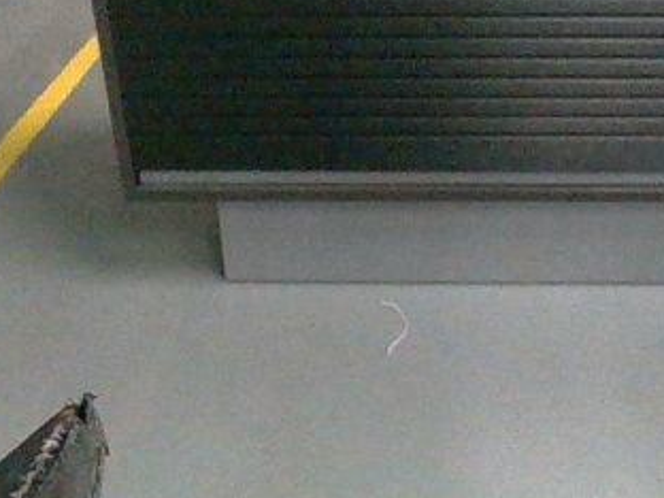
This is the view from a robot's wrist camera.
**Need depth of pixel (181,290) from the camera. Tell me briefly.**
Looks like 44.1 inches.

**Estimate depth: pixel (509,150). Tell me briefly.**
I'd estimate 37.3 inches.

**How much extra distance from the camera does pixel (118,318) have compared with pixel (373,124)? Tell me briefly.**
Estimated 5.6 inches.

**How distant is pixel (516,105) from pixel (181,290)? Tell me briefly.**
Approximately 19.2 inches.

